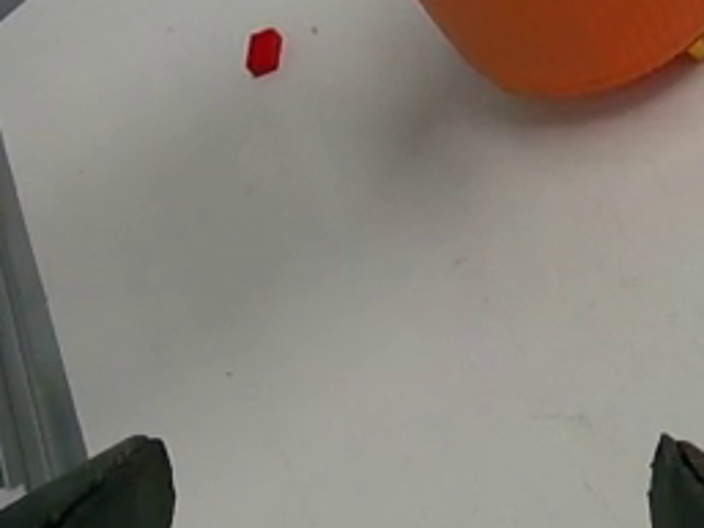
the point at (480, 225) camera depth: 0.47 m.
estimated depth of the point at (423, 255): 0.48 m.
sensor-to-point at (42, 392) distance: 0.58 m.
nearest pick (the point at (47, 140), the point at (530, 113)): The point at (530, 113).
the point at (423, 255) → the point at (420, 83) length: 0.10 m.
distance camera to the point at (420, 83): 0.54 m.
